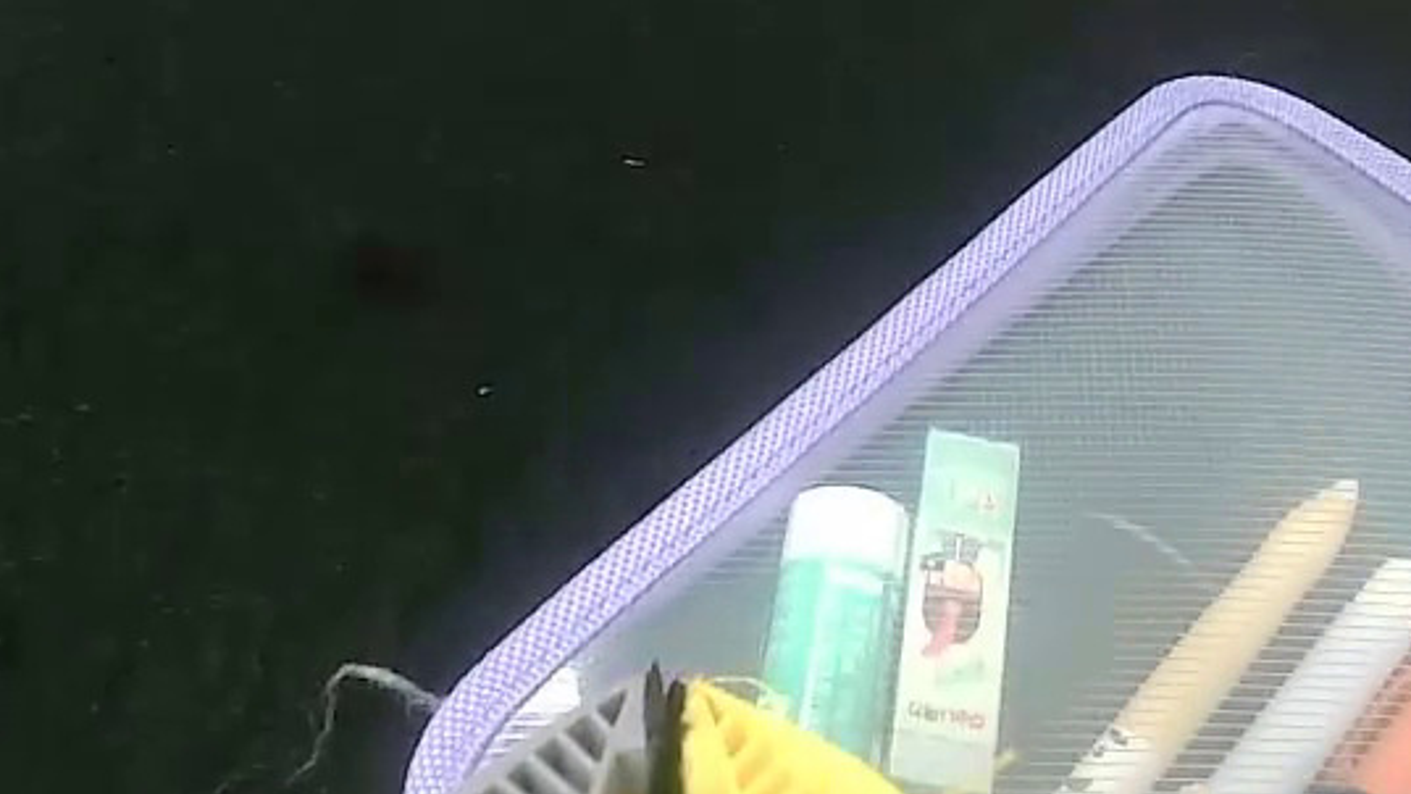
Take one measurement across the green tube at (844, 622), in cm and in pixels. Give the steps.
True size ≈ 2.0 cm
Edge pixels: (774, 615), (895, 628)
Size in pixels = √((895 − 774)² + (628 − 615)²) = 122 px
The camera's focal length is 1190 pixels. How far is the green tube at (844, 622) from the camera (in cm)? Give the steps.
Distance = focal length × true size / size in pixels = 1190 × 2.0 / 122 = 19.5 cm
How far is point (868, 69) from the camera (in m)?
0.256
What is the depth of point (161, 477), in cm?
20.2
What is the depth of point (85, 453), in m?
0.203
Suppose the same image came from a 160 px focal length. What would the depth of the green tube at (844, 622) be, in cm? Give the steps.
Distance = focal length × true size / size in pixels = 160 × 2.0 / 122 = 2.6 cm
